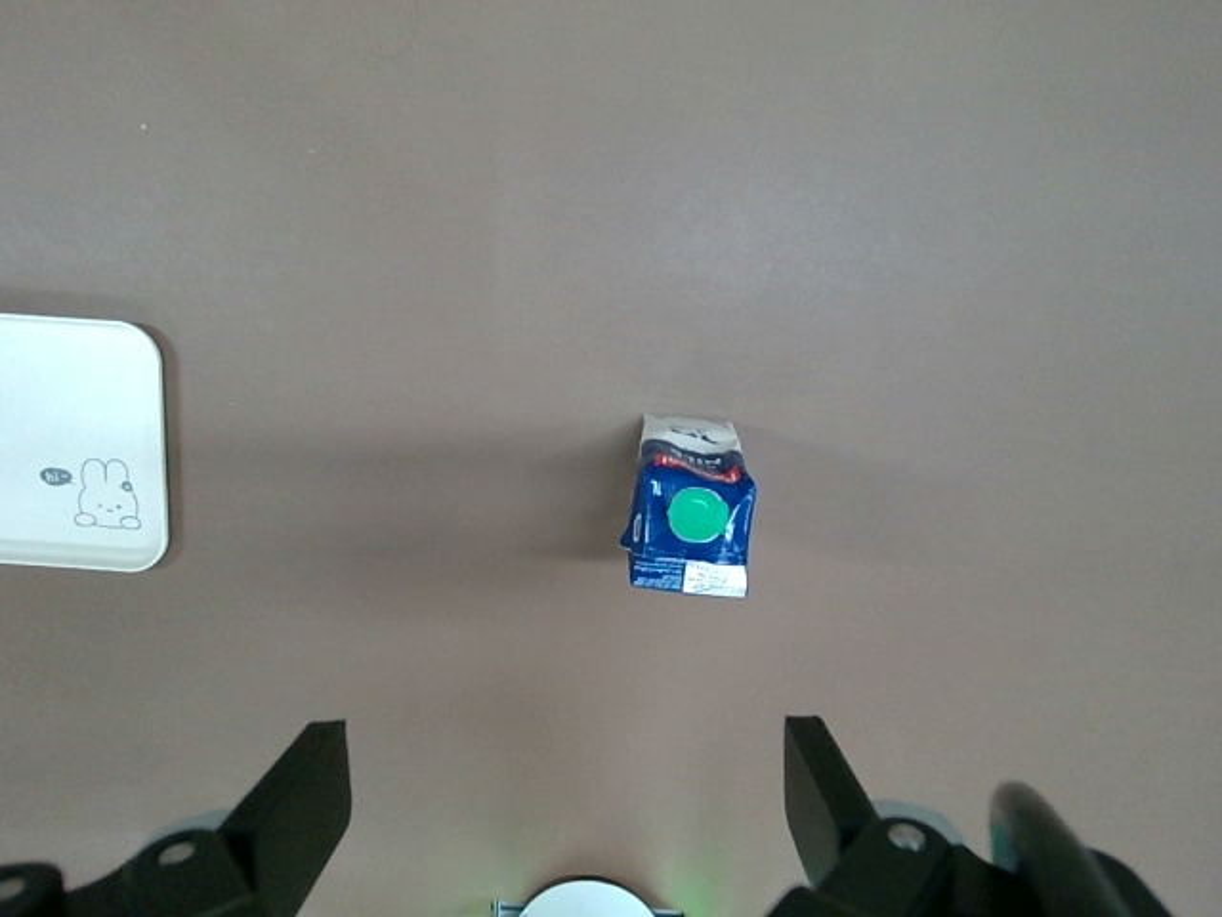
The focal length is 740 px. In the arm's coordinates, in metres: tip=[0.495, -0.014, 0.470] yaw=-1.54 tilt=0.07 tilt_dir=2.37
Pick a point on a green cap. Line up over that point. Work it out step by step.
Green cap: pixel (697, 514)
Spot straight below the gripper: (626, 439)
Gap right in the image ≈ 0.047 m
Gap up in the image ≈ -0.018 m
Image right, in the arm's axes = (cos(yaw), sin(yaw)) = (cos(-1.54), sin(-1.54)) = (0.031, -1.000)
Image up, in the arm's axes = (-sin(yaw), cos(yaw)) = (1.000, 0.031)
Move = gap right × image right + gap up × image up = 0.047 × (0.031, -1.000) + (-0.018) × (1.000, 0.031) = (-0.017, -0.048) m
Goal = tip + move = (0.495, -0.014) + (-0.017, -0.048) = (0.478, -0.062) m
Length of the move = √((-0.017)² + (-0.048)²) = 0.051 m
Lined up before the move (within 0.02 m)? 0.051 ≥ 0.02, so no
